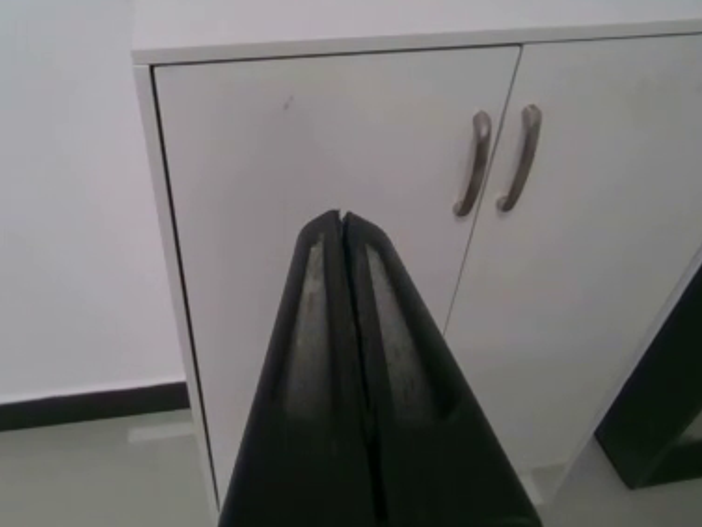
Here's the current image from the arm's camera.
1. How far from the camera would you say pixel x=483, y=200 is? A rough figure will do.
approx. 52 cm
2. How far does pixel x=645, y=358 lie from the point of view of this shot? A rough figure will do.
approx. 98 cm
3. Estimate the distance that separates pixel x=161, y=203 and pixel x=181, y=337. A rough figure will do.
approx. 15 cm
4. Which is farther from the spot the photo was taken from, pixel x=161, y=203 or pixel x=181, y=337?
pixel x=181, y=337
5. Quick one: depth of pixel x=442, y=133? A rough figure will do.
approx. 46 cm
